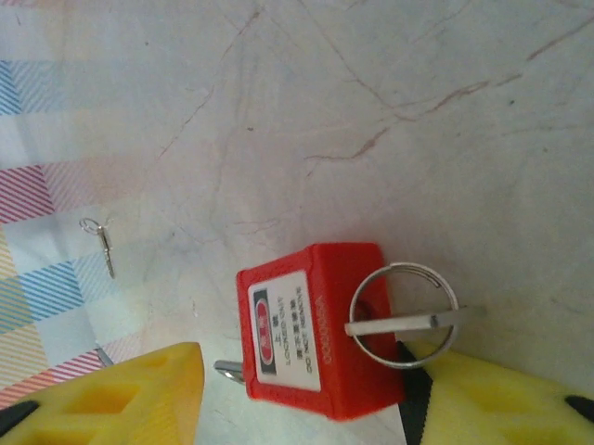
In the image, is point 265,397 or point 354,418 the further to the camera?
point 265,397

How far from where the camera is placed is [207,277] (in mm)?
183

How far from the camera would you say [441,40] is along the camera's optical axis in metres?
0.068

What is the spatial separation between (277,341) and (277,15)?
0.088 m

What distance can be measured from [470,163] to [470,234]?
1.4cm

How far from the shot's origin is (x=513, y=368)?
75 millimetres

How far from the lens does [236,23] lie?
0.113 metres

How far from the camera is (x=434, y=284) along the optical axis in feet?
0.270

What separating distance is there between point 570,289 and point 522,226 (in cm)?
1.3

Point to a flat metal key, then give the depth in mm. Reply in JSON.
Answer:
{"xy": [408, 324], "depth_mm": 70}

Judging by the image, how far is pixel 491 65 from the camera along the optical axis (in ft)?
0.208

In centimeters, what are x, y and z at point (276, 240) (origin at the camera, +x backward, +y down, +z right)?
(-12.8, 0.6, -0.6)

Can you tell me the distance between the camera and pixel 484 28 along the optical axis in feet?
0.205

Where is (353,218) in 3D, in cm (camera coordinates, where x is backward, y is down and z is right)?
(-9.8, -0.1, 1.6)

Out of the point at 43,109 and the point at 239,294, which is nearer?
the point at 239,294

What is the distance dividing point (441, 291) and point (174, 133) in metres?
0.135

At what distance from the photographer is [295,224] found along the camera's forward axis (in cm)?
11.8

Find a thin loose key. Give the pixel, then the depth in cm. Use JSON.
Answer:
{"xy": [105, 244], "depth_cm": 34.7}

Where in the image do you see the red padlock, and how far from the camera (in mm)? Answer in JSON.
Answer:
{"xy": [321, 332], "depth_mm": 79}

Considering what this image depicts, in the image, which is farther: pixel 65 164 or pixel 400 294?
pixel 65 164
